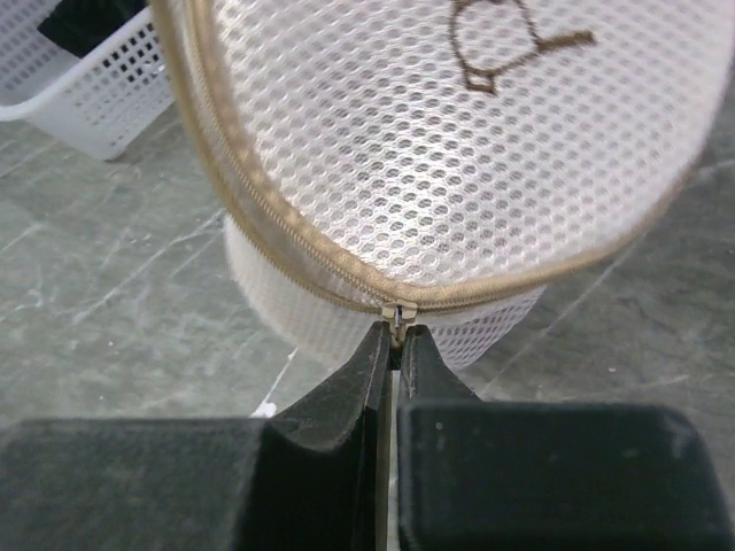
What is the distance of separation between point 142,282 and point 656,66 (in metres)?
0.42

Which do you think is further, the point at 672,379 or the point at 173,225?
the point at 173,225

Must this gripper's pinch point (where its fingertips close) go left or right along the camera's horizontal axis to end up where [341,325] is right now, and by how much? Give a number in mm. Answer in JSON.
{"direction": "left", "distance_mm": 19}

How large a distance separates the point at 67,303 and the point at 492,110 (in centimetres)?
43.6

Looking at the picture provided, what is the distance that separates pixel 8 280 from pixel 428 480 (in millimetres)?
565

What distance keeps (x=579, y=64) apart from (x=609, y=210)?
0.145 feet

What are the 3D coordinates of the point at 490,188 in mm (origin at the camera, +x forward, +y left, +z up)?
(143, -36, 25)

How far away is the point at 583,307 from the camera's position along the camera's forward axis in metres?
0.34

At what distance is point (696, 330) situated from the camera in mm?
309

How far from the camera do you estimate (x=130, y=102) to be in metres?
0.51

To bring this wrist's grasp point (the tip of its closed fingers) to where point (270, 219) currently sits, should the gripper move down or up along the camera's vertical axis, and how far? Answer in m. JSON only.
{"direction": "up", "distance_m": 0.033}

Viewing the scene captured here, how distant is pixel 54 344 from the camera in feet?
1.44

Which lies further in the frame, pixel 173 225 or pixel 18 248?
pixel 18 248

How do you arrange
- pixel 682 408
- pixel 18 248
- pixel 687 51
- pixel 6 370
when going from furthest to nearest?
pixel 18 248 → pixel 6 370 → pixel 682 408 → pixel 687 51

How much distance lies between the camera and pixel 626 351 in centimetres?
31.5

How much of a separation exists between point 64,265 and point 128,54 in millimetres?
199

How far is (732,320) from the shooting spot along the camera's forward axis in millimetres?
306

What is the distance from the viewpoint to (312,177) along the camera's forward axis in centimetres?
14.2

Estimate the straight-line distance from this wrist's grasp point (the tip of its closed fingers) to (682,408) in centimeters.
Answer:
24.2

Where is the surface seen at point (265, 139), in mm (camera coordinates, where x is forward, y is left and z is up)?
(142, 28, 38)

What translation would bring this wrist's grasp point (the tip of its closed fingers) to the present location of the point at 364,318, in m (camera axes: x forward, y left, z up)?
(0.002, 0.012, 0.005)

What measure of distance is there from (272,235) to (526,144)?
78 millimetres

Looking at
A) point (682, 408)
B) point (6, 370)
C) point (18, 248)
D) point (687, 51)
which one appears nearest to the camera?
point (687, 51)

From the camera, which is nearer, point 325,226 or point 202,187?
point 325,226

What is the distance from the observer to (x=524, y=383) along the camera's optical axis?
0.32m

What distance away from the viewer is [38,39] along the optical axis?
60.8 cm

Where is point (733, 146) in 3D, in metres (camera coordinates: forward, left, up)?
(0.366, -0.293, 0.104)
